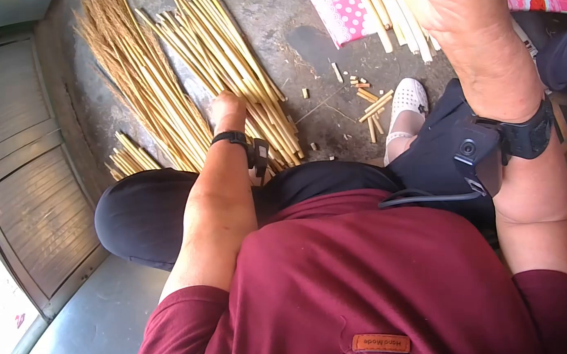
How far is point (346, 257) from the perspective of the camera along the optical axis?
0.183 m

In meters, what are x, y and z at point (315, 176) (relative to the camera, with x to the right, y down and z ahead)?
(0.047, -0.001, 0.373)

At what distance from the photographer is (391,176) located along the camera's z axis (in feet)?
1.194

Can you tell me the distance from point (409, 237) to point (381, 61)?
49.7 centimetres

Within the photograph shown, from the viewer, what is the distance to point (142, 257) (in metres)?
0.336

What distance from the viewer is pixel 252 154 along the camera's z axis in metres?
0.438

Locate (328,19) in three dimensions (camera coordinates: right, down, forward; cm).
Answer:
(5.5, -19.1, 25.7)

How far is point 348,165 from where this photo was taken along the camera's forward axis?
368mm

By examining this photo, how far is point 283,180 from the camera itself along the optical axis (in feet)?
1.288

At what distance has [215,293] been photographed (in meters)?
0.184

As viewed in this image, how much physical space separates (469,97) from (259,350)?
217mm

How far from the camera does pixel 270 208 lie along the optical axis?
36.7cm

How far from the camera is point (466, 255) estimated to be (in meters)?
0.163

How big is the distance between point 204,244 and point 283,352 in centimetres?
13.8

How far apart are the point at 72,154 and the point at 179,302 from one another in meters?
0.945

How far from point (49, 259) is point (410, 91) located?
1.208 meters

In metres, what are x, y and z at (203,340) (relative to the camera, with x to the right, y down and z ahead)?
(-0.057, 0.115, 0.145)
